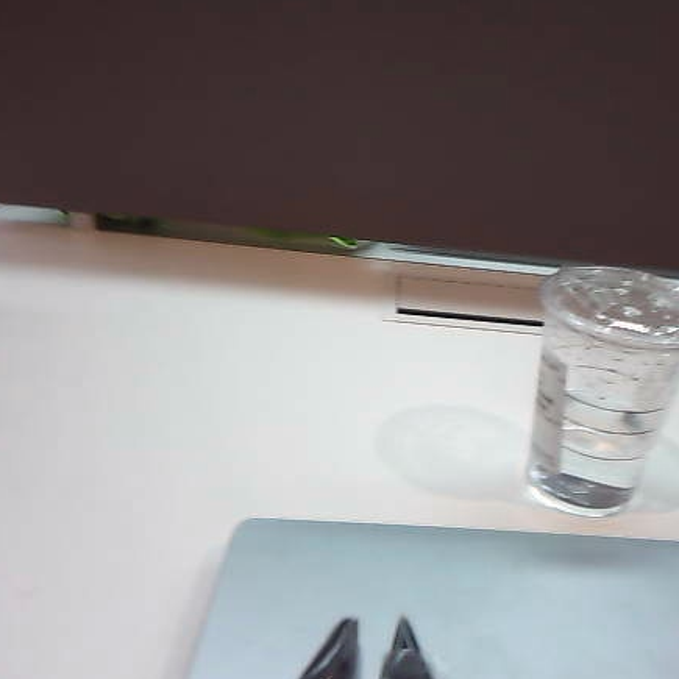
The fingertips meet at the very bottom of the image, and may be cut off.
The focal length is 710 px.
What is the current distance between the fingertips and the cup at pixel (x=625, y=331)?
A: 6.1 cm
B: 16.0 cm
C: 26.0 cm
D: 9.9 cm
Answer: C
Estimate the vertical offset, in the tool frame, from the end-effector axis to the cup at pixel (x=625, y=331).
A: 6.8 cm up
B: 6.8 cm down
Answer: B
